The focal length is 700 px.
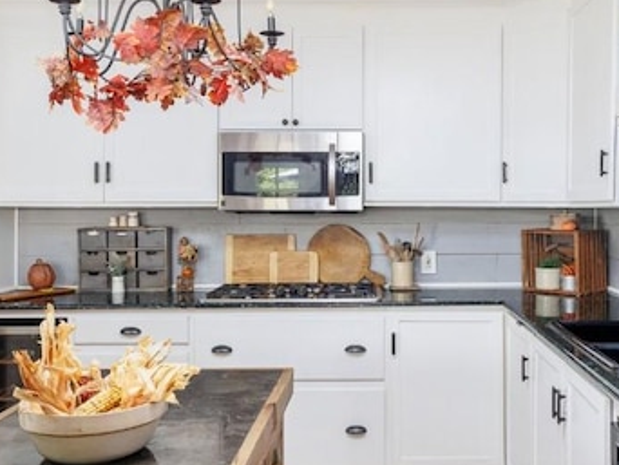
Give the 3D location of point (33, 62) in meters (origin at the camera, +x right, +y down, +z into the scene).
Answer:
(-1.36, -0.85, 3.56)

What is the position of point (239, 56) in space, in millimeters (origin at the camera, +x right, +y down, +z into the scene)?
(-172, -439, 1758)

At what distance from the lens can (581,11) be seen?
3.02m

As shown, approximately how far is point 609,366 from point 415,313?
1384mm

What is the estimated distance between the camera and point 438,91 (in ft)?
11.3

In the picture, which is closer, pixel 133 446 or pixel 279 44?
pixel 133 446

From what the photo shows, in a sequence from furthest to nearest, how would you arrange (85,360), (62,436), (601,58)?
(85,360) → (601,58) → (62,436)

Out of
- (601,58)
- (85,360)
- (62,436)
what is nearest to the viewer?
(62,436)

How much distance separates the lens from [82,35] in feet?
5.65

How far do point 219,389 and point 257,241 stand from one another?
1.85m

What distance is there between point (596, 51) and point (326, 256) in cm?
170

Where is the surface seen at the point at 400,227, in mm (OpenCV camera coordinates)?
(500, -31, 3798)

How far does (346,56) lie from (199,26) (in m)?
1.90

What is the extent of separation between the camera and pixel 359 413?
3.27 metres

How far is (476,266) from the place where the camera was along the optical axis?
377 centimetres

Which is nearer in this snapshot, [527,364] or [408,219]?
[527,364]

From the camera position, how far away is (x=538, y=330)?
99.5 inches

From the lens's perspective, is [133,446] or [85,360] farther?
[85,360]

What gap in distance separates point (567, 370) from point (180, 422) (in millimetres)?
1204

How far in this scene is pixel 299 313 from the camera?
3.27 meters

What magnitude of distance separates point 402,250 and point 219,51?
2145 millimetres

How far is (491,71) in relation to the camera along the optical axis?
340 cm

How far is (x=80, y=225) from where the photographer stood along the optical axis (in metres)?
3.91
